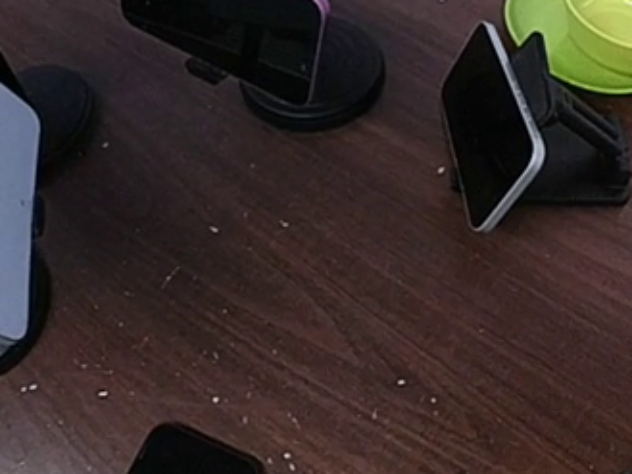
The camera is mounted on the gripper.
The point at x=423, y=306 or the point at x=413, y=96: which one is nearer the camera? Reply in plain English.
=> The closer one is the point at x=423, y=306.
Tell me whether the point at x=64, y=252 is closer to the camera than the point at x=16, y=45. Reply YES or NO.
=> YES
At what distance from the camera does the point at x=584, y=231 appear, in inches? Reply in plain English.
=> That's 16 inches.
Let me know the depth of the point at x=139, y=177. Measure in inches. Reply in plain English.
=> Roughly 18 inches from the viewpoint.
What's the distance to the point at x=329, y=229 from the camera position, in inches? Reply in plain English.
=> Estimated at 17 inches.
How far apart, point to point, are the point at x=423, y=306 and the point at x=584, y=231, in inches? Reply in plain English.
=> Approximately 5 inches.
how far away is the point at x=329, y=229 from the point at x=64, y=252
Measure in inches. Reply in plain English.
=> About 7 inches.
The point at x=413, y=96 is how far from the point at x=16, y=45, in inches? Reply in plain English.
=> About 15 inches, straight-line.
